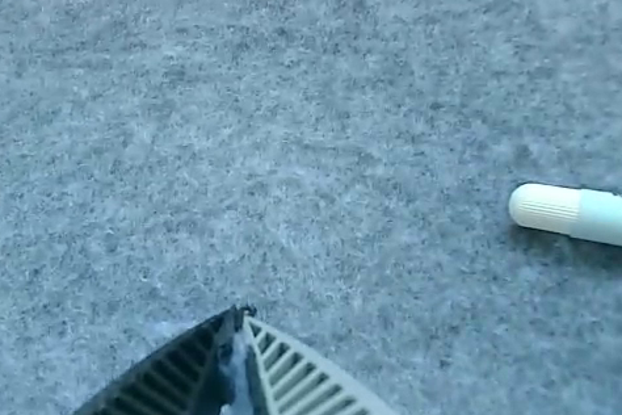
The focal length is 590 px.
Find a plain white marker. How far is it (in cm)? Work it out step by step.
Position in the image: (597, 217)
Edges: (589, 241), (597, 191)
Size in pixels = √((597 - 589)² + (241 - 191)²) = 51 px
Real size ≈ 1.3 cm
Depth = focal length × real size / size in pixels = 590 × 1.3 / 51 = 15.0 cm
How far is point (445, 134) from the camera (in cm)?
17.0
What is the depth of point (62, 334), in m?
0.174
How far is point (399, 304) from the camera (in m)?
0.156
